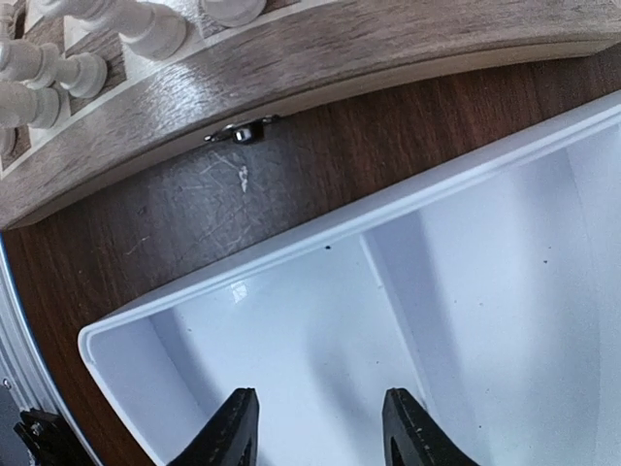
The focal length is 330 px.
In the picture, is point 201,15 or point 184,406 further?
point 184,406

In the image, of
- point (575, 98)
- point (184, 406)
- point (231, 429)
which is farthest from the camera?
point (184, 406)

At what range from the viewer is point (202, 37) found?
8.3 centimetres

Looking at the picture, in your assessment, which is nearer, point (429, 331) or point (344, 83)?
point (344, 83)

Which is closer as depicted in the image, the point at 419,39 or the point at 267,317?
the point at 419,39

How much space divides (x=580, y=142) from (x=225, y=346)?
6.23 inches

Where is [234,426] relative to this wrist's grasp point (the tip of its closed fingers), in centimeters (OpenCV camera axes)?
(-2.2, -0.5, -2.1)

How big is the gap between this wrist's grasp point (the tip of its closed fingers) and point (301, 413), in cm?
4.1

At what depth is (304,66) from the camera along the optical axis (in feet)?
0.266

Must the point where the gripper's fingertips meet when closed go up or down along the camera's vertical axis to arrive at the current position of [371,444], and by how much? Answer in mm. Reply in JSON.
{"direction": "down", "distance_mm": 40}

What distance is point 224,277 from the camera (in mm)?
78

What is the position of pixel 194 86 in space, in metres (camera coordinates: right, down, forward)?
(-0.036, -0.042, 0.086)

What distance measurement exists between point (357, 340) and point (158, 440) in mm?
90

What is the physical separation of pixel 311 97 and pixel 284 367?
9.9cm

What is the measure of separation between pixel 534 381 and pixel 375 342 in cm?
7.3

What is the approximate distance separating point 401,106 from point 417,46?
0.028 m

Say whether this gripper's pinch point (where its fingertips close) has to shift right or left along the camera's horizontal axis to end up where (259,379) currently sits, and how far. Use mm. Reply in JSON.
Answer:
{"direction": "left", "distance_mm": 25}

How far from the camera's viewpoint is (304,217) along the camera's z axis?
11.3 centimetres

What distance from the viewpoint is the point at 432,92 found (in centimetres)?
10.0

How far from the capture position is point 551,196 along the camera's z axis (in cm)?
9.5

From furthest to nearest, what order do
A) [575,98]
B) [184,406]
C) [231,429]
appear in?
1. [184,406]
2. [575,98]
3. [231,429]

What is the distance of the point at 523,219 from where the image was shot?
3.87 inches

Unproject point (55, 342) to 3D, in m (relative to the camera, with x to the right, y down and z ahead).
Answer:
(-0.159, 0.068, 0.150)

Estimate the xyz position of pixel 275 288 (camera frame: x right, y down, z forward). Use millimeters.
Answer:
(-15, 21, 117)

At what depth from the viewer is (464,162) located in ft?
0.263

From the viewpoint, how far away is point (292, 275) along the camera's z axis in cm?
11.5

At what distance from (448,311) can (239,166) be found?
0.296 ft
